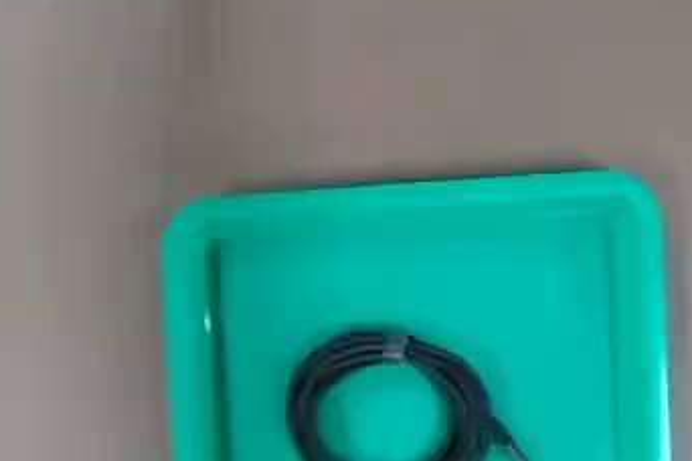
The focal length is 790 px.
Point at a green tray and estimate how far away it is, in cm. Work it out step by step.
Pixel: (531, 275)
Opposite edges: (169, 389), (666, 367)
Size in the image = √((666 - 169)² + (389 - 367)²) = 497 px
Physical size ≈ 33.9 cm
Depth = focal length × physical size / size in the image = 790 × 33.9 / 497 = 53.9 cm
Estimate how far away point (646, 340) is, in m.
0.528
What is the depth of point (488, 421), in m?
0.534
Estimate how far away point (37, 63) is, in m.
0.568
